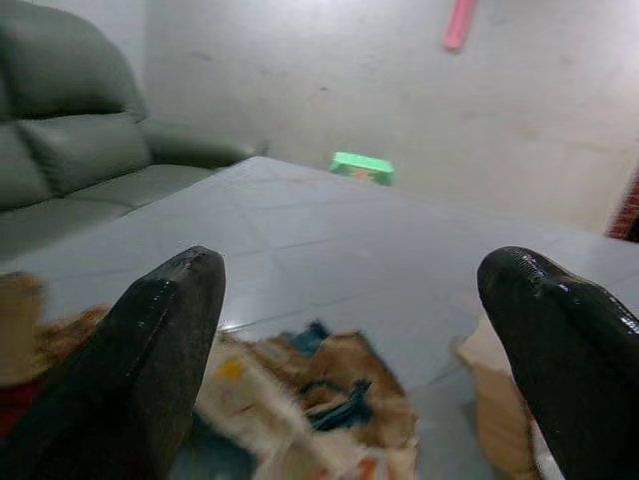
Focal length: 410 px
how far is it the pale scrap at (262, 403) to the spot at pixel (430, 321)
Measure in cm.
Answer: 26.4 cm
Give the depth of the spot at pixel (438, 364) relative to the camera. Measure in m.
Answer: 0.319 m
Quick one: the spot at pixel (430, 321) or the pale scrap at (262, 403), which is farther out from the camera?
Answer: The spot at pixel (430, 321)
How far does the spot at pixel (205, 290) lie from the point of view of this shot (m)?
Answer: 0.088 m
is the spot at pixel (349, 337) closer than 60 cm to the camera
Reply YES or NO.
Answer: YES
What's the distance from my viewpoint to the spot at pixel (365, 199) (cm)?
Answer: 80.0 cm
